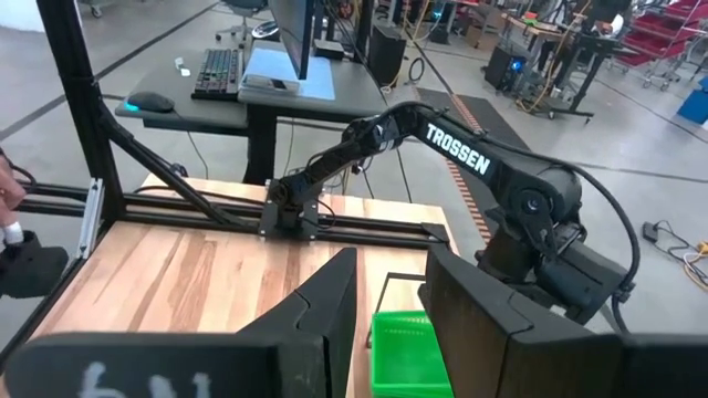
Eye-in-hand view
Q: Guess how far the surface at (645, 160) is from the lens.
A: 383.8 centimeters
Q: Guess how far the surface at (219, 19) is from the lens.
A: 513.7 centimeters
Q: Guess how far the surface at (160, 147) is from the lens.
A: 237.5 centimeters
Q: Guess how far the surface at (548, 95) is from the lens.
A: 485.3 centimeters
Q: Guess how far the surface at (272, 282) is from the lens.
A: 71.3 centimeters
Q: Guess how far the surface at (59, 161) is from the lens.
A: 215.9 centimeters
